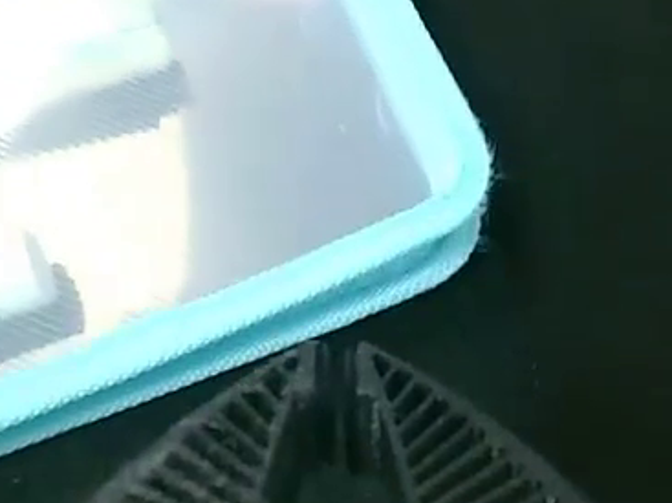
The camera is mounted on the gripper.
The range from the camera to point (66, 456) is 200 millimeters.
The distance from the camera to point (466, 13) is 246 millimeters.
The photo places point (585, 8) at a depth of 242 millimeters.
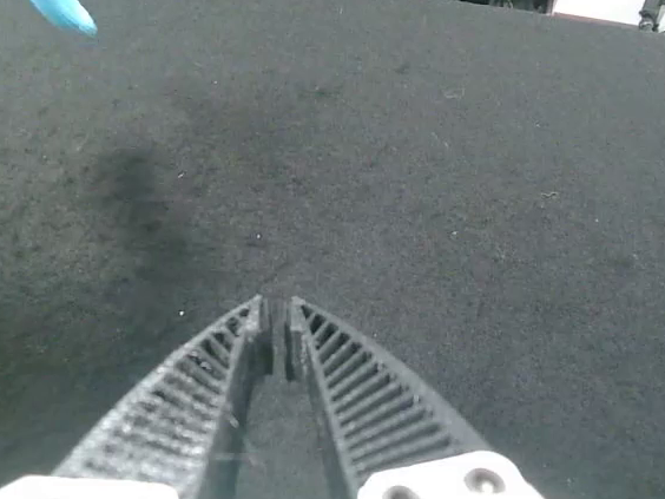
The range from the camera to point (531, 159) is 287 millimeters.
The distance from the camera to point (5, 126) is 295 millimeters.
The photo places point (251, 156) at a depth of 285 millimeters.
